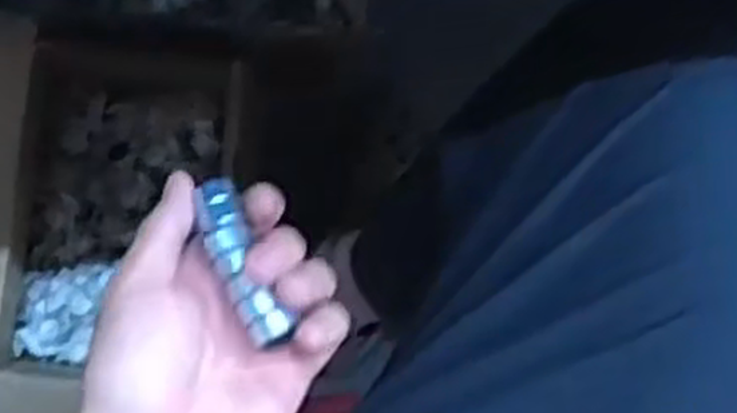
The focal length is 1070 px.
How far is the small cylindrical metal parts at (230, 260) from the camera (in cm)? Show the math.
Edge pixels: (201, 182), (278, 346)
Real span: about 7.6 cm
Span in the image = sqrt((278 - 201)^2 + (346 - 182)^2) = 181 px
Distance from the camera = focal length * real span / span in the image = 1070 * 7.6 / 181 = 44.9 cm
